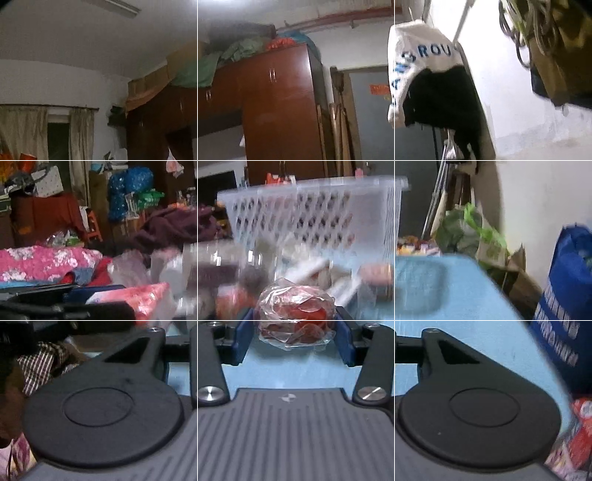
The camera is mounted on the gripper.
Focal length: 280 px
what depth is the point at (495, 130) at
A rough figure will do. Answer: 0.9 m
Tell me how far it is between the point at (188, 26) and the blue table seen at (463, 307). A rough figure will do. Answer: 3.9 m
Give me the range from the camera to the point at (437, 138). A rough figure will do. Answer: 2.4 m
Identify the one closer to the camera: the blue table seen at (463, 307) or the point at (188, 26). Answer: the blue table seen at (463, 307)
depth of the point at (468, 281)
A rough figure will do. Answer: 0.3 m
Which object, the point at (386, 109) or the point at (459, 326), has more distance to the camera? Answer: the point at (386, 109)
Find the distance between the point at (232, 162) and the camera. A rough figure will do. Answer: 3.2 m
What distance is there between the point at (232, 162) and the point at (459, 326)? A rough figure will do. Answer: 3.4 m
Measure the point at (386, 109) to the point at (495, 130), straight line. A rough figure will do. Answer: 1.8 m
